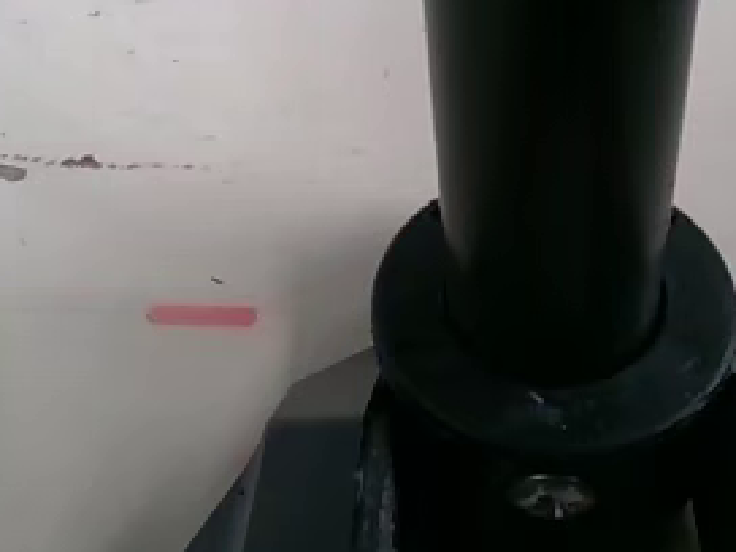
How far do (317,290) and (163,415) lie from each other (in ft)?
0.068

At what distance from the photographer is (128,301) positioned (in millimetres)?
113

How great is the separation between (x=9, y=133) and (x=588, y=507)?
85 millimetres

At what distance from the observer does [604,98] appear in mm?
62

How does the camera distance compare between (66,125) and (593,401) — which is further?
(66,125)

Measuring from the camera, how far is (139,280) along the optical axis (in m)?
0.115

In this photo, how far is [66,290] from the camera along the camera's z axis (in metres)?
0.114

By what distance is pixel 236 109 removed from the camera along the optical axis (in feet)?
0.429

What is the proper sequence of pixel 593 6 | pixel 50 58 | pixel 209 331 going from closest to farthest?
1. pixel 593 6
2. pixel 209 331
3. pixel 50 58

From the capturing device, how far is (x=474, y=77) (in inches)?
2.51

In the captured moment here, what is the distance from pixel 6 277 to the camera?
115mm

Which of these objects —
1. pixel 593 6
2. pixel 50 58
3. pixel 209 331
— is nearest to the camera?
pixel 593 6

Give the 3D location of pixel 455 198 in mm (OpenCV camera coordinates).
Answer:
(6, -5, 72)

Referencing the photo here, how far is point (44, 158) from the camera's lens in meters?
0.126

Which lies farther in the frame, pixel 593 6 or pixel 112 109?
pixel 112 109

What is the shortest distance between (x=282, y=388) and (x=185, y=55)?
0.170ft

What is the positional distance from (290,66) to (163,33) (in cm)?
1.8

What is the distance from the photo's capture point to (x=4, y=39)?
139mm

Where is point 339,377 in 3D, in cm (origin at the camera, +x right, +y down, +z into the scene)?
(-0.2, 0.8, 8.1)

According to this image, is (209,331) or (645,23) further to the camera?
(209,331)

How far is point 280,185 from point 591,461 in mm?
61

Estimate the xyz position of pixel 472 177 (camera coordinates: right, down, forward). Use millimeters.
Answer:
(7, -6, 69)
